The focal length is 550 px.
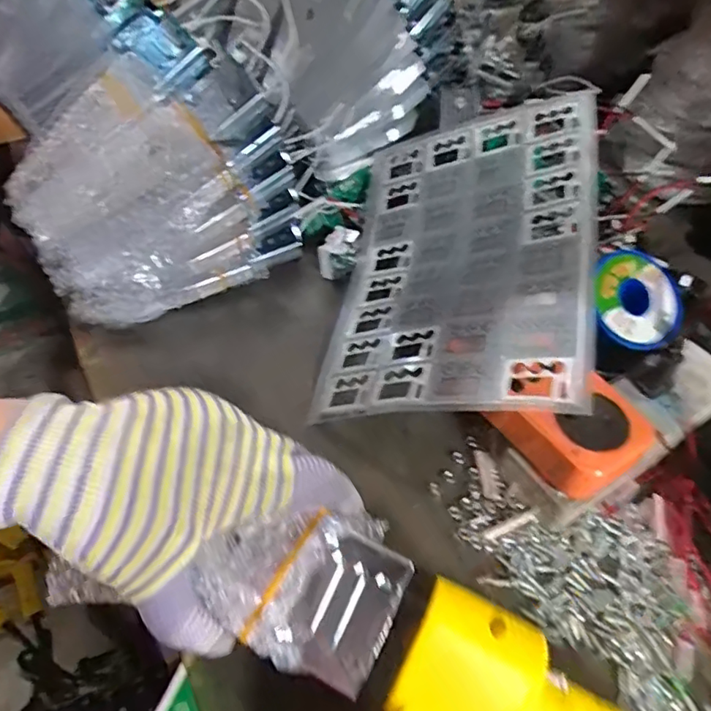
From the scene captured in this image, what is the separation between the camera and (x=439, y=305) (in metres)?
0.380

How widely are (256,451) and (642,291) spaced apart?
27.2 centimetres

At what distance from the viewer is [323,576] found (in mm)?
248

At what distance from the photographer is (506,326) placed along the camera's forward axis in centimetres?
33.9

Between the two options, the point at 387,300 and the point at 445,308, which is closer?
the point at 445,308

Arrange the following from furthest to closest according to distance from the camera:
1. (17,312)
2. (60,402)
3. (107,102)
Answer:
1. (17,312)
2. (107,102)
3. (60,402)

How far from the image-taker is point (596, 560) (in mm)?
329

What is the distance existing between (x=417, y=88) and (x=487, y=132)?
0.085 metres

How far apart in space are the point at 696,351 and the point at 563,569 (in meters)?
0.186

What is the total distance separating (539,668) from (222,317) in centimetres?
33.7

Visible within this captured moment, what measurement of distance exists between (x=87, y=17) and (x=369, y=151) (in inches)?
10.41

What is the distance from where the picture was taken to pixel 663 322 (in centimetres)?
36.2

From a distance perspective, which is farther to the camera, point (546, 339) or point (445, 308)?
point (445, 308)

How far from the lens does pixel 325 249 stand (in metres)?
0.460

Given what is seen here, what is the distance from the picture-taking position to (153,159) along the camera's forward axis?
374 millimetres

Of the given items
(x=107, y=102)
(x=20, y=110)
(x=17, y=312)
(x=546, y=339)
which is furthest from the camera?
(x=17, y=312)

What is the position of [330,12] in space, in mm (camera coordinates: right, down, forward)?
(-18, -259, 417)

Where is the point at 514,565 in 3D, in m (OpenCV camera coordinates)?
(0.093, 0.123, 0.325)

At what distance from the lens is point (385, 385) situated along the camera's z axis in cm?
35.7

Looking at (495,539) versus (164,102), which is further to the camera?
(164,102)

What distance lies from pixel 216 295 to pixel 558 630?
335 mm

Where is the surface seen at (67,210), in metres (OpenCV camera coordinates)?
(-0.199, -0.100, 0.383)

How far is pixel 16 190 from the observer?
0.406m
